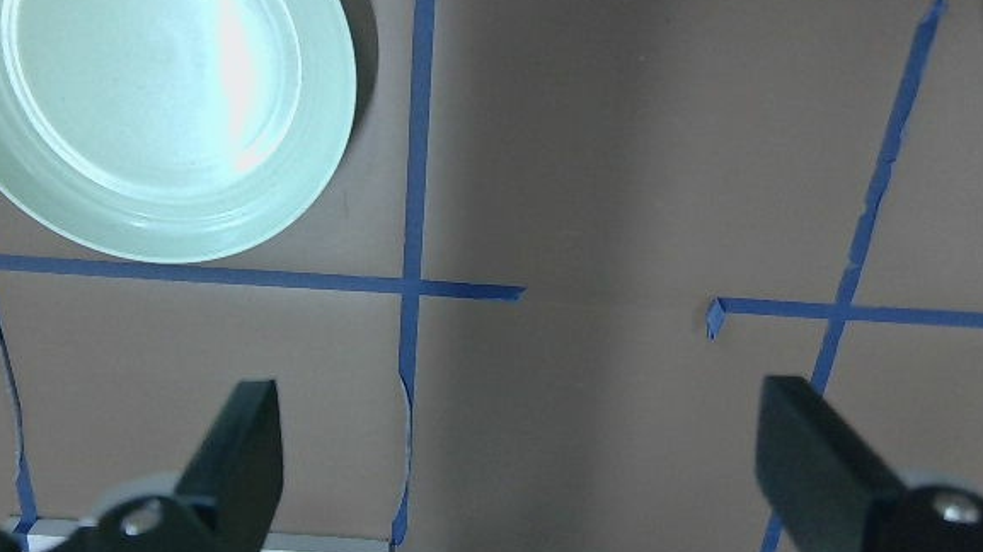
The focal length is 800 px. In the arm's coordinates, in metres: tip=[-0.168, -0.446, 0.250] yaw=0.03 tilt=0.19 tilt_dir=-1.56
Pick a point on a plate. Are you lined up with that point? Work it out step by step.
Plate: pixel (137, 34)
Going straight down, the gripper lands at: (493, 86)
Error right in the picture ≈ -0.169 m
Error up in the picture ≈ 0.031 m
Picture right, in the arm's axes = (cos(yaw), sin(yaw)) = (cos(0.03), sin(0.03)) = (1.000, 0.030)
Picture up, in the arm's axes = (-sin(yaw), cos(yaw)) = (-0.030, 1.000)
Move = error right * picture right + error up * picture up = -0.169 * (1.000, 0.030) + 0.031 * (-0.030, 1.000) = (-0.170, 0.026) m
Goal = tip + move = (-0.168, -0.446) + (-0.170, 0.026) = (-0.338, -0.420) m
Length of the move = sqrt((-0.170)^2 + 0.026^2) = 0.172 m
Lined up (within 0.02 m)? 0.172 >= 0.02, so no
